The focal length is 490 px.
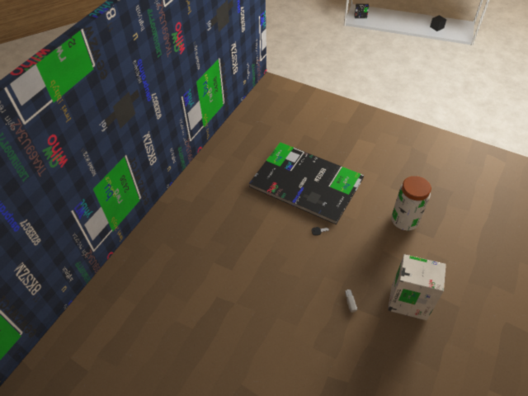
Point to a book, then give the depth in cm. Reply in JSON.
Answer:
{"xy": [307, 182], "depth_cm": 122.8}

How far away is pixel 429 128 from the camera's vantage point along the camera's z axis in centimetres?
135.8

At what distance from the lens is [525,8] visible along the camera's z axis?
9.827 ft

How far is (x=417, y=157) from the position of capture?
4.236 feet

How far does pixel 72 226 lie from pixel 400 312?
26.93 inches

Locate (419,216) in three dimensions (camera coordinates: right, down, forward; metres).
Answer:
(0.349, 0.042, 1.109)

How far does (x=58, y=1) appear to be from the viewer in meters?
2.85

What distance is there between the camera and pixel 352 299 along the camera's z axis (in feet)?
3.38

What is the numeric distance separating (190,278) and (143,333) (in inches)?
5.93

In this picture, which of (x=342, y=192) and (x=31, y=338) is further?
(x=342, y=192)

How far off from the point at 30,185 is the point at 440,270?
0.75m

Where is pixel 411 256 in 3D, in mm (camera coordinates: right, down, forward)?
(285, 114, 958)

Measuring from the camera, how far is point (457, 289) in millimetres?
1055

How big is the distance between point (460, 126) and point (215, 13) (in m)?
1.62

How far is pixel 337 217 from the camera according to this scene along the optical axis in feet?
3.81

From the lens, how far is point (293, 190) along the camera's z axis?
121.4 cm

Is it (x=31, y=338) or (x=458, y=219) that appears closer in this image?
(x=31, y=338)

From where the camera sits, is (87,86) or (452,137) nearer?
(87,86)
